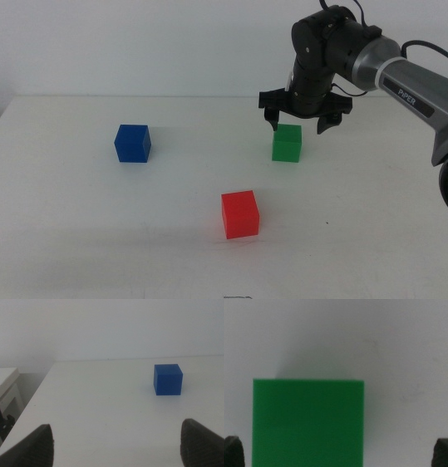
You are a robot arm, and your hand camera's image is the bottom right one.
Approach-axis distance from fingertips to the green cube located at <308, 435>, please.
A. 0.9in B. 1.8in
A.
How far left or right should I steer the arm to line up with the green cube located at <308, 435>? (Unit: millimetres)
12mm to the left
